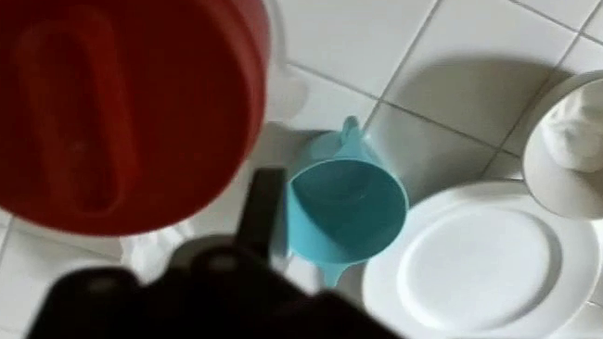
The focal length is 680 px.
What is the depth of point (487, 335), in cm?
63.6
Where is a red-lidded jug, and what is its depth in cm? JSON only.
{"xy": [87, 69], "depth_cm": 21.7}
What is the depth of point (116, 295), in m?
0.10
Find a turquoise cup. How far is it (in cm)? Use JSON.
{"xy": [346, 208], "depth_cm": 55.6}
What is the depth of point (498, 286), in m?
0.62
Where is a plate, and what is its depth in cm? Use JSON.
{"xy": [477, 269], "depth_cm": 60.5}
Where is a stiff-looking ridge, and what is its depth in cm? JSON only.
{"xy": [80, 116], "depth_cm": 22.5}
